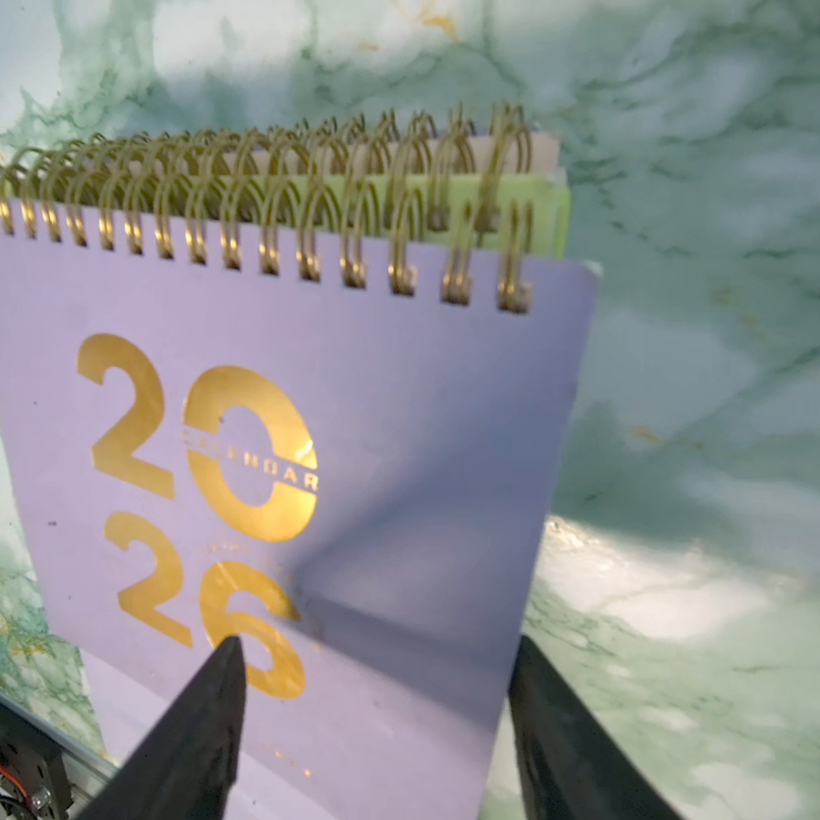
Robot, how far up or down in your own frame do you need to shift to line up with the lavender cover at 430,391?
Around 56 millimeters up, I think.
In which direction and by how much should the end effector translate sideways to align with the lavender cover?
About 10 millimeters right.
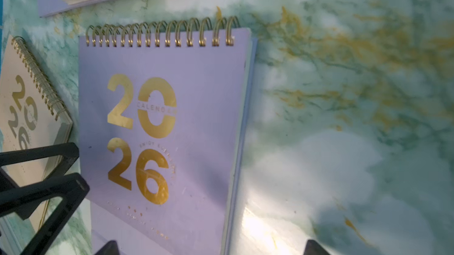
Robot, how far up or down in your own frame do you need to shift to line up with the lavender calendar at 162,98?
Around 48 millimeters up, I think.
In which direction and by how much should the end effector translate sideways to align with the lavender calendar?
About 29 millimeters left.
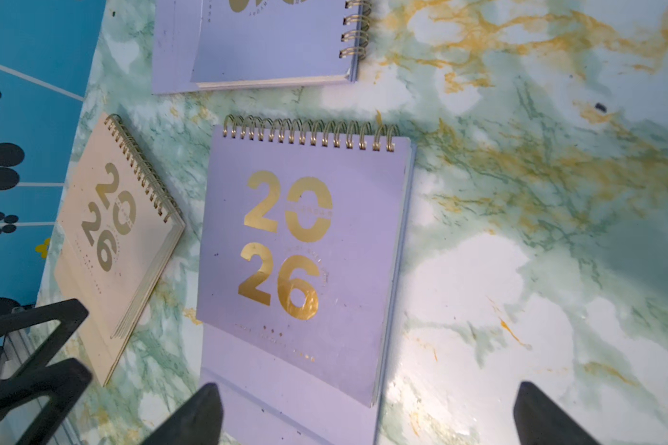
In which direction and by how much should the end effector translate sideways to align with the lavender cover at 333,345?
About 16 millimeters left.
